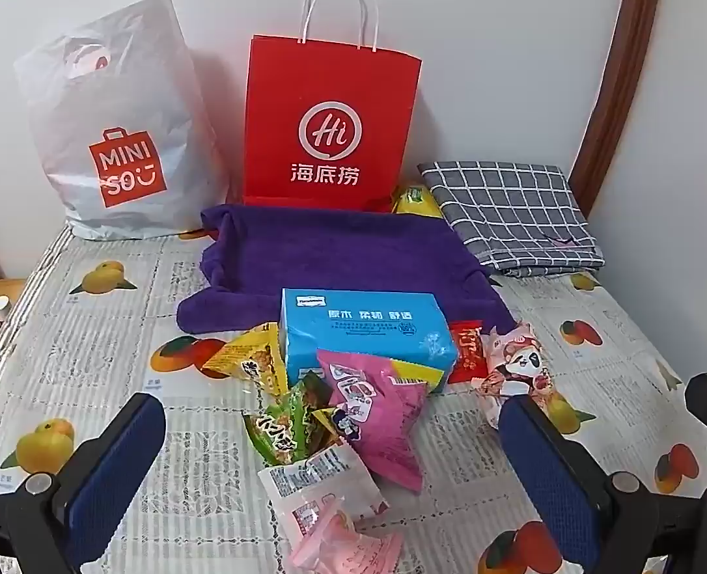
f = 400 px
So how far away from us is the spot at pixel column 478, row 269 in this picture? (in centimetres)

51.2 cm

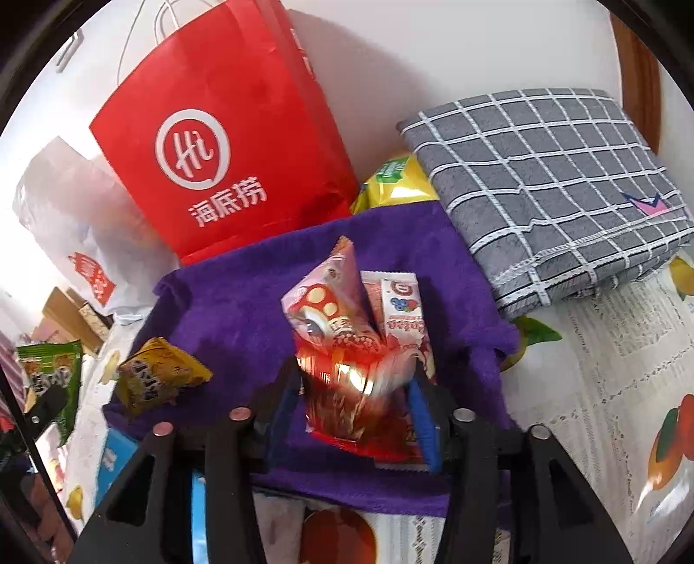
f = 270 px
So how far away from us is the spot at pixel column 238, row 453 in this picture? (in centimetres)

6.0 cm

